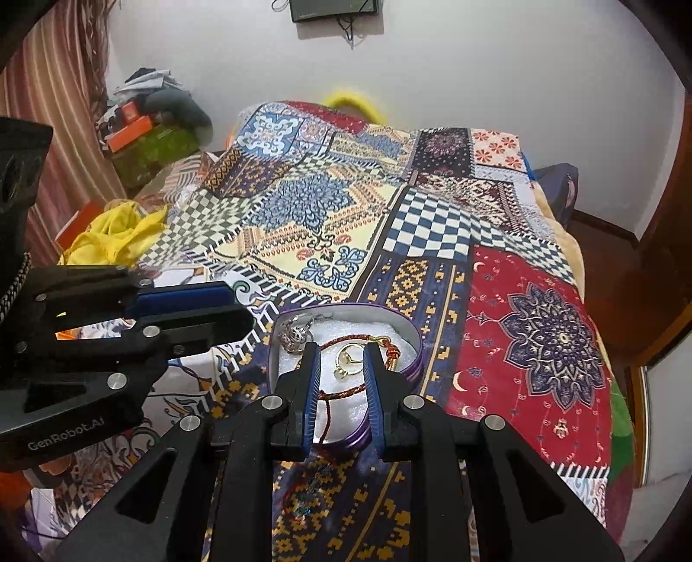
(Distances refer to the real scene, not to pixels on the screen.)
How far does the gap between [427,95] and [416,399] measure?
1.342 metres

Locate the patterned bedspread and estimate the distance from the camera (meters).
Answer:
(329,208), 0.291 meters

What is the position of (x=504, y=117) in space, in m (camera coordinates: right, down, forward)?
(0.799, -0.804, 0.899)

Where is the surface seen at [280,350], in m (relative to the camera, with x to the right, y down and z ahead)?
(-0.037, 0.042, 0.171)

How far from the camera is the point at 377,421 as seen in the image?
7.3cm

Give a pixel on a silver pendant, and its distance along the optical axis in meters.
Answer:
(296,335), 0.177 meters

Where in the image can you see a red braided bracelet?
(346, 391)

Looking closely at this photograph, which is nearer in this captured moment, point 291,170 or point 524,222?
point 524,222

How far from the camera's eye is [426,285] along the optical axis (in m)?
0.214

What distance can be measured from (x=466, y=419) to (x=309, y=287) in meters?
0.185

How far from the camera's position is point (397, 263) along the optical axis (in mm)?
240

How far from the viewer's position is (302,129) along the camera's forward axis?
0.503 metres

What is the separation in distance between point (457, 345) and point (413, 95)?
1.270m

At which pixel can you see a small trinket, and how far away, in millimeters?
(309, 497), 120 millimeters

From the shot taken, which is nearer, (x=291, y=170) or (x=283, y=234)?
(x=283, y=234)

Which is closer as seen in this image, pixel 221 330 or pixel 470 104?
pixel 221 330

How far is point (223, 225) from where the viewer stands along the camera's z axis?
313 mm

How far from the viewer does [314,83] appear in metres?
1.050

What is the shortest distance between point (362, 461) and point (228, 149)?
0.578m

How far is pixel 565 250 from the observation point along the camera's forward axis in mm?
292

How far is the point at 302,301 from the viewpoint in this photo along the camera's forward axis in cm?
22.9

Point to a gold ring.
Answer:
[348, 359]

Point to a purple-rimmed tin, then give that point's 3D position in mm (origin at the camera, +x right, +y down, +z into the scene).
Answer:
(413, 337), at (46, 31, 154)
